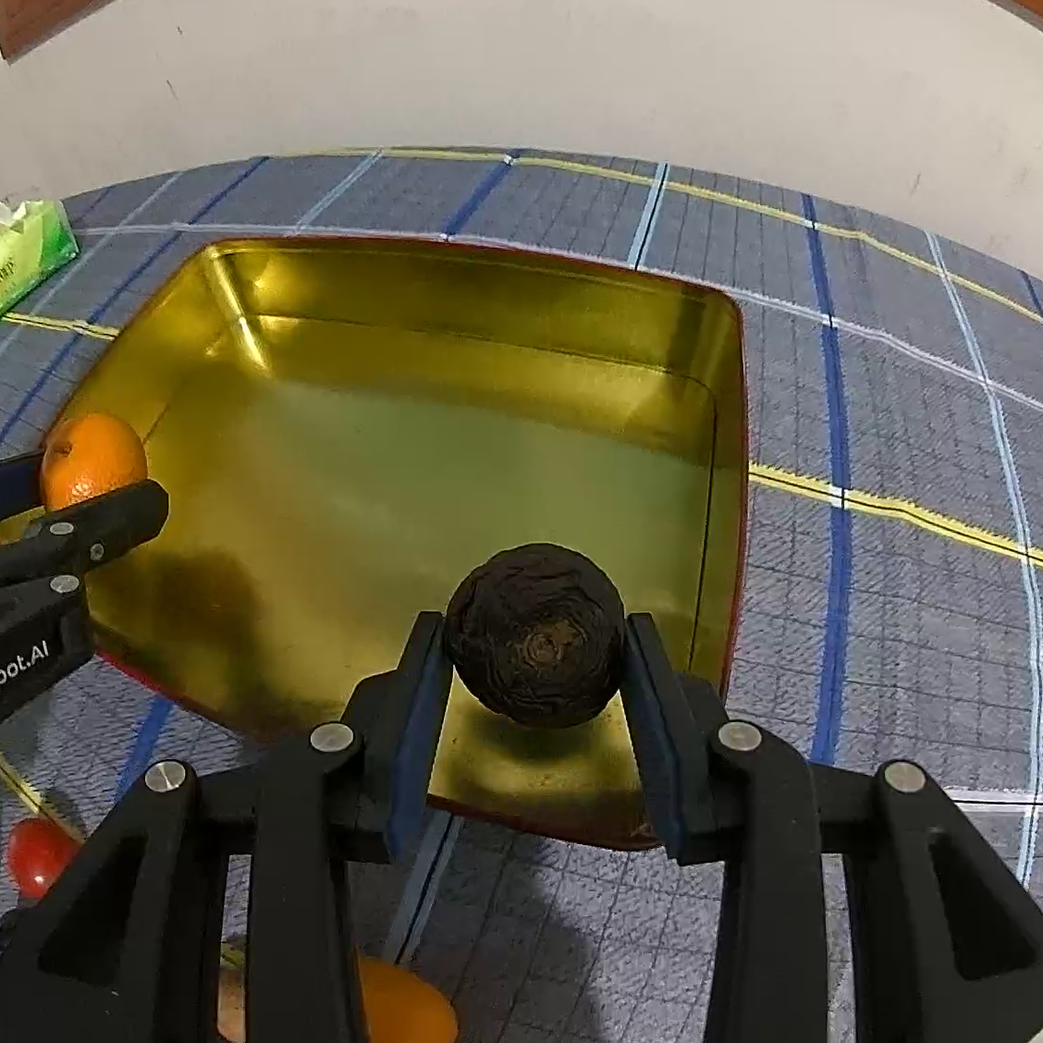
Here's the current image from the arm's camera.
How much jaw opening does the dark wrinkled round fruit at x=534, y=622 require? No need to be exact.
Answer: 36mm
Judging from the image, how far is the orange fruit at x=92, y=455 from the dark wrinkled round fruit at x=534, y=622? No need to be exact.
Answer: 139mm
